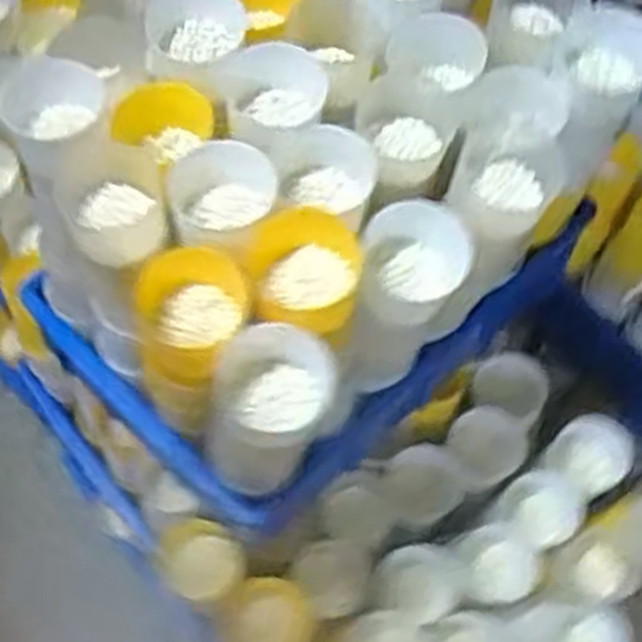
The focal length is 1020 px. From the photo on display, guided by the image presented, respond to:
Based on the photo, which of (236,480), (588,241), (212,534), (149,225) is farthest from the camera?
(588,241)

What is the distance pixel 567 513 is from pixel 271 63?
45.4 cm

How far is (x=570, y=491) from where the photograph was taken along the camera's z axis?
0.865 m

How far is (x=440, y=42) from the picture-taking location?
2.264 ft

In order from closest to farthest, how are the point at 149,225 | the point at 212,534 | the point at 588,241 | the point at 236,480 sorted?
the point at 149,225 → the point at 236,480 → the point at 212,534 → the point at 588,241

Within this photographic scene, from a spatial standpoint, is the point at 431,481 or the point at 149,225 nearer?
the point at 149,225

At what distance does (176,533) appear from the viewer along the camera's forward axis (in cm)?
81.8

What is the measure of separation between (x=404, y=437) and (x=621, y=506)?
0.190 meters

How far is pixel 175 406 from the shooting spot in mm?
728

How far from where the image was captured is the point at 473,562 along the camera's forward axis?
830 millimetres

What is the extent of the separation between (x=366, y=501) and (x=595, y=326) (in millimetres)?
327

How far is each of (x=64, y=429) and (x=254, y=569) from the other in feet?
1.080

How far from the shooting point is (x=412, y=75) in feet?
2.238

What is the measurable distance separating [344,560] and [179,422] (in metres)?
0.209

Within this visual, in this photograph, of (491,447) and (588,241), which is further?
(588,241)

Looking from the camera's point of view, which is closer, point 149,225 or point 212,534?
point 149,225

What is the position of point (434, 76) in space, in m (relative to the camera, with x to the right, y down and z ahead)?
(0.073, -0.158, 0.684)

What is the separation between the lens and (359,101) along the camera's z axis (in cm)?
69.4

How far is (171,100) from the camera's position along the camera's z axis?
67.2cm

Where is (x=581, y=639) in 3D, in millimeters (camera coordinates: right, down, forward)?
(204, 250, 793)

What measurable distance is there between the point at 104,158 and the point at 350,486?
35.8 centimetres

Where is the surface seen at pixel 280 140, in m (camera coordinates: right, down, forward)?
(-0.026, -0.112, 0.650)

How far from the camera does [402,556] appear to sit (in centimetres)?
83.8
